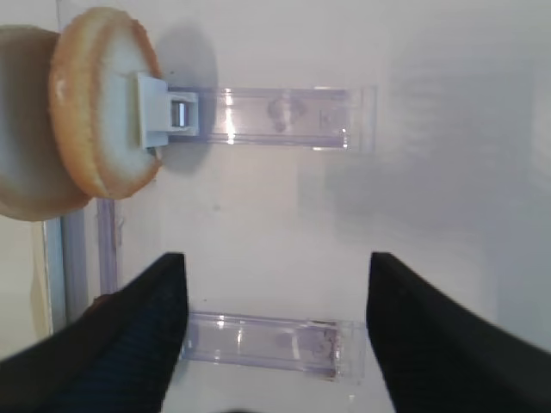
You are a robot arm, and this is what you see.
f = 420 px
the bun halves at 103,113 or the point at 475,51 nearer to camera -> The bun halves at 103,113.
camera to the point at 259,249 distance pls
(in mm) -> Around 272 mm.
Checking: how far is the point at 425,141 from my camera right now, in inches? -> Around 9.7 in.
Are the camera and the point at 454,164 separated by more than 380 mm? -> Nope.
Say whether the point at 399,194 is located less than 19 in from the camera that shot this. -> Yep.
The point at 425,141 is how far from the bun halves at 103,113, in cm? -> Around 17.4 cm.
